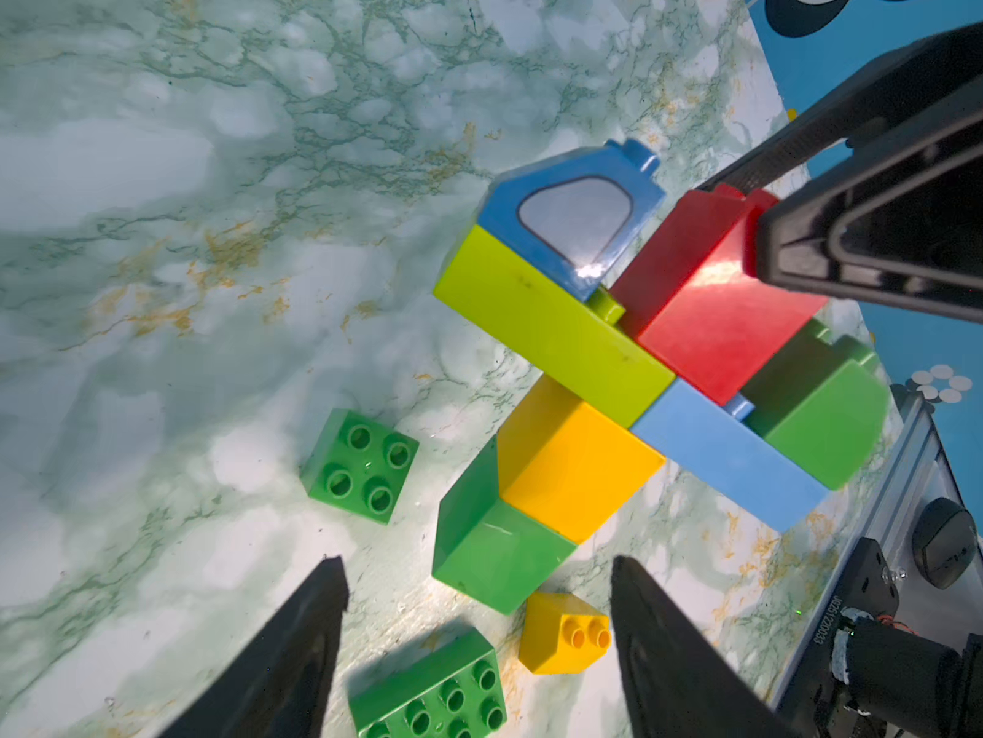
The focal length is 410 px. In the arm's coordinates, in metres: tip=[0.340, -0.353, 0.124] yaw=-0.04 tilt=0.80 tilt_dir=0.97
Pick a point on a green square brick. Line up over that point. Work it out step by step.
Green square brick: at (359, 467)
Spot straight below the gripper: (382, 522)
Gap right in the image ≈ -0.009 m
Gap up in the image ≈ 0.020 m
Image right, in the arm's axes = (cos(yaw), sin(yaw)) = (cos(-0.04), sin(-0.04)) = (0.999, -0.040)
Image up, in the arm's axes = (-sin(yaw), cos(yaw)) = (0.040, 0.999)
Move = gap right * image right + gap up * image up = -0.009 * (0.999, -0.040) + 0.020 * (0.040, 0.999) = (-0.008, 0.020) m
Target = tip + move = (0.340, -0.353) + (-0.008, 0.020) = (0.332, -0.333) m
Length of the move = sqrt((-0.008)^2 + 0.020^2) = 0.022 m
Lined up to begin with (within 0.02 m)? 0.022 >= 0.02, so no
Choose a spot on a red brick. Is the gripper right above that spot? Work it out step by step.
Red brick: at (709, 308)
Spot straight below the gripper: (382, 522)
Gap right in the image ≈ 0.053 m
Gap up in the image ≈ 0.060 m
Image right, in the arm's axes = (cos(yaw), sin(yaw)) = (cos(-0.04), sin(-0.04)) = (0.999, -0.040)
Image up, in the arm's axes = (-sin(yaw), cos(yaw)) = (0.040, 0.999)
Move = gap right * image right + gap up * image up = 0.053 * (0.999, -0.040) + 0.060 * (0.040, 0.999) = (0.055, 0.058) m
Target = tip + move = (0.340, -0.353) + (0.055, 0.058) = (0.395, -0.295) m
Length of the move = sqrt(0.055^2 + 0.058^2) = 0.080 m
Lined up (within 0.02 m)? 0.080 >= 0.02, so no
